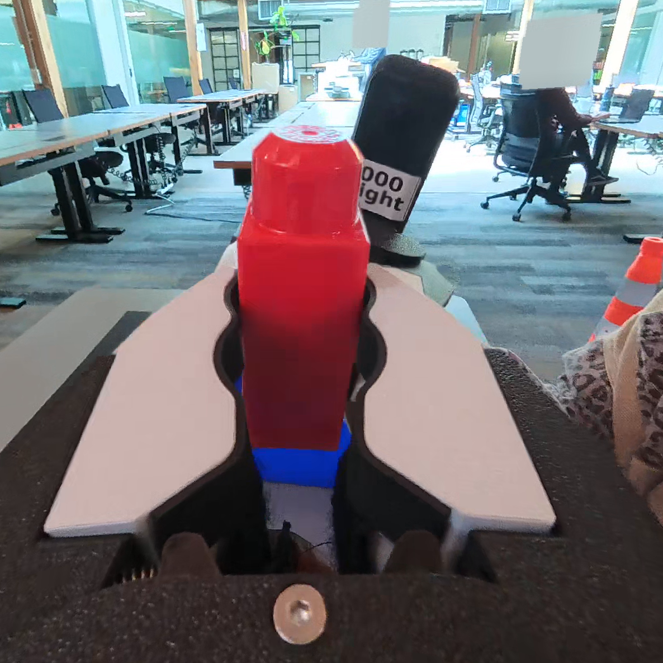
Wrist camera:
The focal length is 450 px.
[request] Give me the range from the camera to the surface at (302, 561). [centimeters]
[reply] That's 39.7 centimeters.
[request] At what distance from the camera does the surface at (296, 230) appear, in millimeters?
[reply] Roughly 102 millimeters.
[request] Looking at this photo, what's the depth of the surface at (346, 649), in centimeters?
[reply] The camera is 5.0 centimeters from the surface at (346, 649).
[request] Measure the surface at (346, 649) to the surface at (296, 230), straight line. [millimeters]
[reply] 78 millimeters or so.
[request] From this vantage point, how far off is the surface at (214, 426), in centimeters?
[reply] Maybe 7.7 centimeters.
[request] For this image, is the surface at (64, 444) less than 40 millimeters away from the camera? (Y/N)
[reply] N
